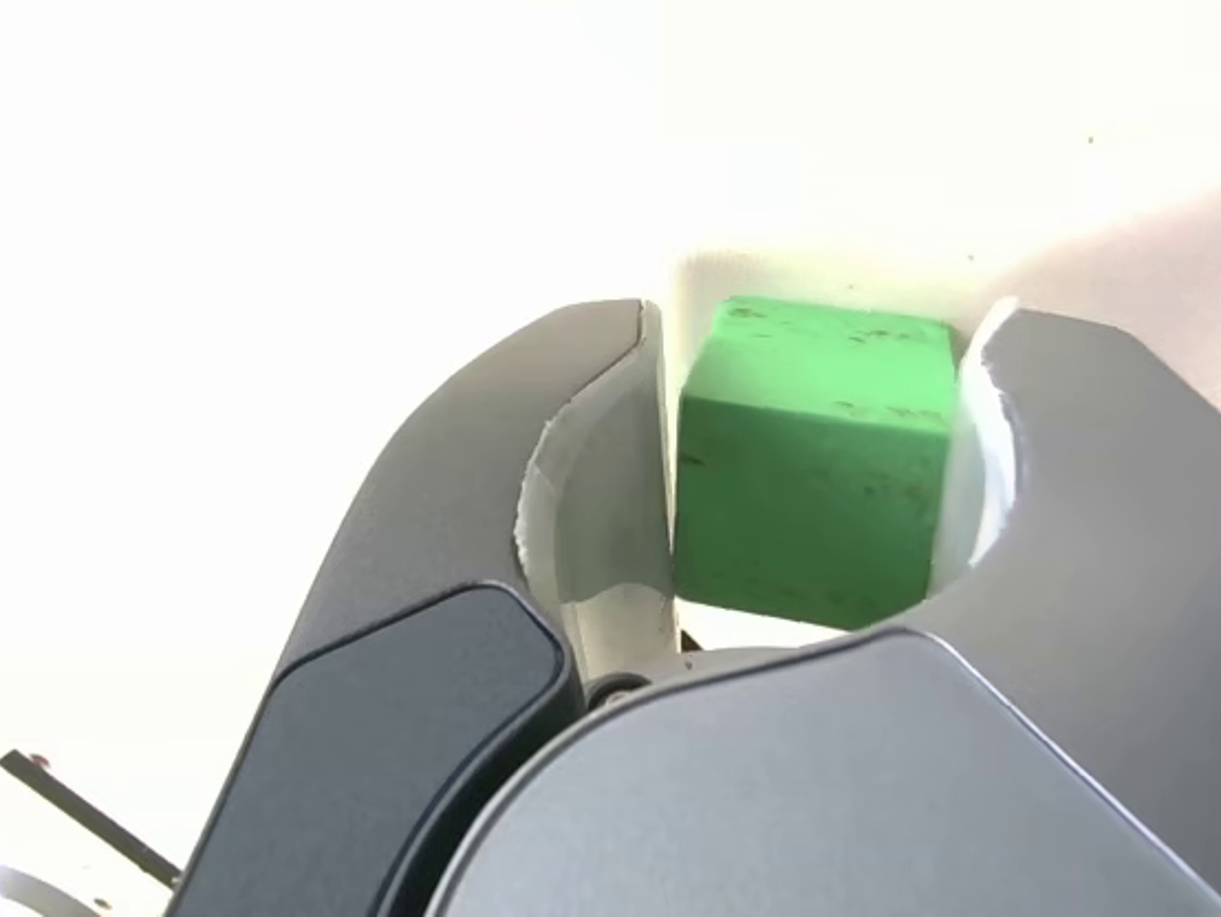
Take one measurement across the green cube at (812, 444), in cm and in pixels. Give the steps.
True size ≈ 5.2 cm
Opposite edges: (789, 617), (831, 307)
Size in the image = sqrt((831 - 789)^2 + (617 - 307)^2) = 313 px
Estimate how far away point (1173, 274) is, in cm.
13.7
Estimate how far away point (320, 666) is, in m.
0.070
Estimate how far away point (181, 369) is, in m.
0.201
